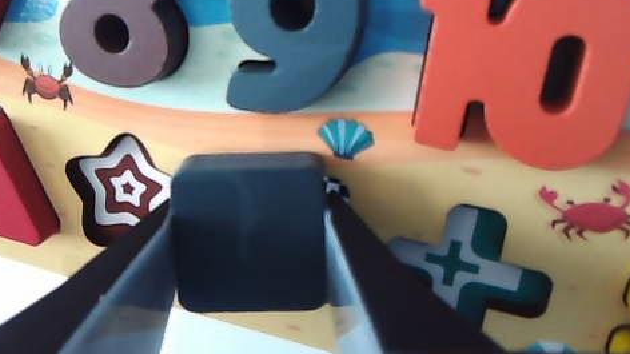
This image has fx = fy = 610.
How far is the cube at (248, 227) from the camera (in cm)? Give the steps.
Actual span ≈ 3.4 cm
Edge pixels: (247, 154), (250, 312)
Span in pixels = √((250 − 247)² + (312 − 154)²) = 158 px
Distance = focal length × actual span / span in pixels = 610 × 3.4 / 158 = 13.1 cm
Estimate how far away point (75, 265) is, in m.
0.165
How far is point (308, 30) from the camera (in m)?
0.120
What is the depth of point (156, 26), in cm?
13.0
